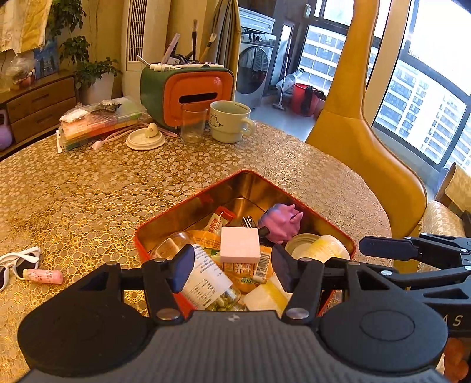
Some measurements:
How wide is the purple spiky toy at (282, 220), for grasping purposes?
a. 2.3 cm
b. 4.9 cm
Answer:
b. 4.9 cm
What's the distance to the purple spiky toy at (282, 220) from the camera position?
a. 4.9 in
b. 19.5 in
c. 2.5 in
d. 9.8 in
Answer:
d. 9.8 in
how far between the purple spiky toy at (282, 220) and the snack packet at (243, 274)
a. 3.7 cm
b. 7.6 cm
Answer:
b. 7.6 cm
